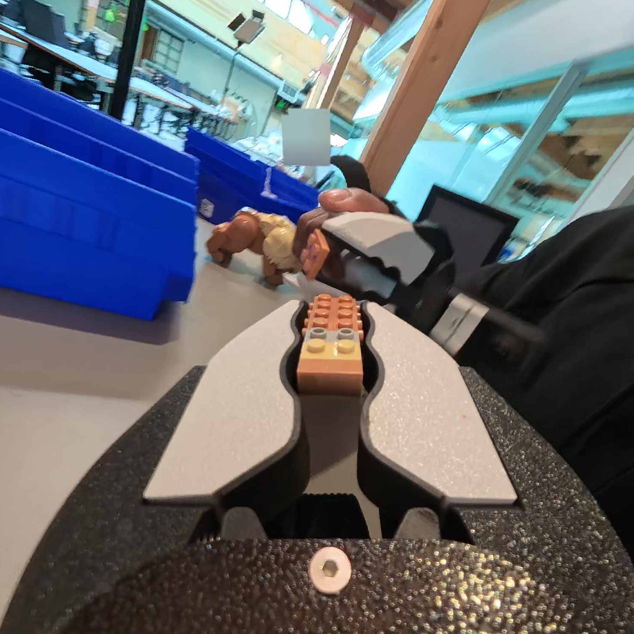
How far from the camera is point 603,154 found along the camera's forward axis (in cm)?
372.4

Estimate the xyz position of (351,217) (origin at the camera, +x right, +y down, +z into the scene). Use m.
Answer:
(0.016, -0.044, 0.156)

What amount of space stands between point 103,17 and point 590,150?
6.80 m

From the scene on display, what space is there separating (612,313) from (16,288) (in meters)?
0.44

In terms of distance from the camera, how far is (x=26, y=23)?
135.11 inches

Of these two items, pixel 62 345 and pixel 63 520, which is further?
pixel 62 345

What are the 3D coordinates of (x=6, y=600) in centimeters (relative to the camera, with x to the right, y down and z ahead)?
(-10.2, 9.4, 11.4)

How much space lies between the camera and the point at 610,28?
7.571 feet

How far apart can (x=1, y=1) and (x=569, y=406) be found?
6.38 meters

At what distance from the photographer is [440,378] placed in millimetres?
87

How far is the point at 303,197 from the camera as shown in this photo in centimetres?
92.4

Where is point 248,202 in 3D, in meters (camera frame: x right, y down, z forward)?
(-0.141, -0.241, 0.756)

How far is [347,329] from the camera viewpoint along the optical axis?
10.6 centimetres

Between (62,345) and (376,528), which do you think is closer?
(376,528)

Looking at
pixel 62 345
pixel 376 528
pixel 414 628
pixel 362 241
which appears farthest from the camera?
pixel 62 345

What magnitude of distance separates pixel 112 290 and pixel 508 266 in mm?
397

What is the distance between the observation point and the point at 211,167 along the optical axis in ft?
2.65

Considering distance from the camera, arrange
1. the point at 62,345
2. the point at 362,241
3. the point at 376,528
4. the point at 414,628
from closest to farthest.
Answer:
the point at 414,628 < the point at 362,241 < the point at 376,528 < the point at 62,345

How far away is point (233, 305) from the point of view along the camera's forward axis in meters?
0.37

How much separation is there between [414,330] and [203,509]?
7.5 centimetres

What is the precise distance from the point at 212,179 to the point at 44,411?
73.1 centimetres

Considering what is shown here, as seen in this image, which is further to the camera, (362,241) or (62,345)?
(62,345)

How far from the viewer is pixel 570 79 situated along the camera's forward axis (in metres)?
2.54
